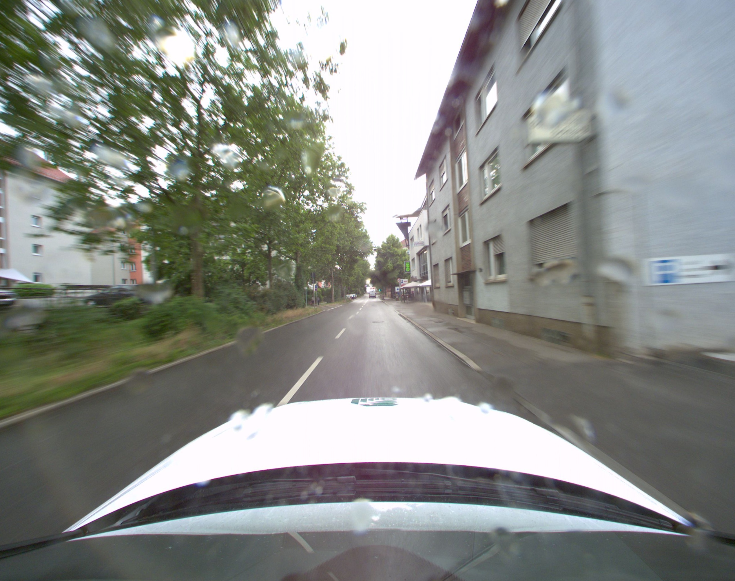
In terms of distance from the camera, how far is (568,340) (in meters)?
6.44

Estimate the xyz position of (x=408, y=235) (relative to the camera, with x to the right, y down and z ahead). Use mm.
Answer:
(6699, -8789, 45509)

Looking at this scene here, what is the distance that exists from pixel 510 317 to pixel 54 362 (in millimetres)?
11588

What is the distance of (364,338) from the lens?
9.38 meters

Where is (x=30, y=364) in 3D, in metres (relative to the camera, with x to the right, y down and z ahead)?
(-5.57, 1.21, 4.70)

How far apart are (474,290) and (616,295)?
6.84 metres

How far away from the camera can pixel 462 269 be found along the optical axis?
1416 centimetres

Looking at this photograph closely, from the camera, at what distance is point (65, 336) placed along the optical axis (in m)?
5.55

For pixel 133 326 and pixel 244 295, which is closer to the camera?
pixel 133 326

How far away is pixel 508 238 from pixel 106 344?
1104cm

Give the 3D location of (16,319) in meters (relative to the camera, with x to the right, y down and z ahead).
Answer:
(-12.79, 1.03, 10.37)

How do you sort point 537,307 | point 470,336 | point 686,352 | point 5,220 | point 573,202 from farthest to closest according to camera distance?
point 5,220 → point 470,336 → point 537,307 → point 573,202 → point 686,352

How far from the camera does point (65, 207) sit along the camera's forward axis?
7353 mm

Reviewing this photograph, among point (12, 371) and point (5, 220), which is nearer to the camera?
point (12, 371)

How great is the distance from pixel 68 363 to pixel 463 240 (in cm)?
1439

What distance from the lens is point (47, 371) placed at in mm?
5142

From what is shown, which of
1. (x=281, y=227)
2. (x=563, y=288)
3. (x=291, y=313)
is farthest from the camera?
(x=291, y=313)

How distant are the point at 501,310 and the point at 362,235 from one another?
37.9m

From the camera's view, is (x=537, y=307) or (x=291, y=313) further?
(x=291, y=313)

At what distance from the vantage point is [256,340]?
9.90m

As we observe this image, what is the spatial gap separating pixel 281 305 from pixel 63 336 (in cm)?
1192

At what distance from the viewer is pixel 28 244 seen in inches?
1030

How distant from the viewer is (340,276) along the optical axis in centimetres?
5127
